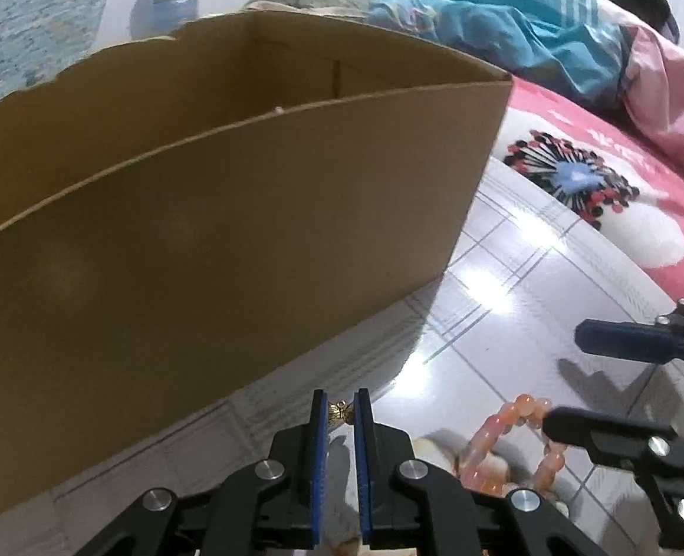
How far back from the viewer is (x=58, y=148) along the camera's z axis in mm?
191

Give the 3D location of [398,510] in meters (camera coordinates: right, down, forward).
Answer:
(0.012, 0.049, 0.064)

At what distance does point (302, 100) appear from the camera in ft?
0.765

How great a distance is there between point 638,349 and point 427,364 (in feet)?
0.357

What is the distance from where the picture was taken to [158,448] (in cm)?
12.2

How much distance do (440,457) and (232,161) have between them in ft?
0.424

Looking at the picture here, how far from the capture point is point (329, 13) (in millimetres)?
627

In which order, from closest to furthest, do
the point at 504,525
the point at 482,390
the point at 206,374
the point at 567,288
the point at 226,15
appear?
1. the point at 504,525
2. the point at 206,374
3. the point at 482,390
4. the point at 567,288
5. the point at 226,15

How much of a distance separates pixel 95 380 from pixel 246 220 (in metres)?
0.065

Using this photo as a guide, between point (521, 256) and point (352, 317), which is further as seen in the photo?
point (521, 256)

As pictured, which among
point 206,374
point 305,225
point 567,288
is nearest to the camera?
point 305,225

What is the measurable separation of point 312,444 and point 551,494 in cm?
11.4

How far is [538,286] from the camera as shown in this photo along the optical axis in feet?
0.620

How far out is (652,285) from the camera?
18.0 centimetres

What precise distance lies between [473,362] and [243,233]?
0.125 metres

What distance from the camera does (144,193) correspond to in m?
0.061

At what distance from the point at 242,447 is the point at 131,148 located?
236 millimetres

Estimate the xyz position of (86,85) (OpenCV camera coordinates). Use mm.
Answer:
(-176, -140, 180)

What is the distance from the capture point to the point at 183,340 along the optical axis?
10.0 centimetres

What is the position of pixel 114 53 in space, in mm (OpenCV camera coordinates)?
(-156, -162, 179)

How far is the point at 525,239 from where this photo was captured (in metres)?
0.210

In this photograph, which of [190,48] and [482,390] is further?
[190,48]

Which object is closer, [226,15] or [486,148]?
[486,148]
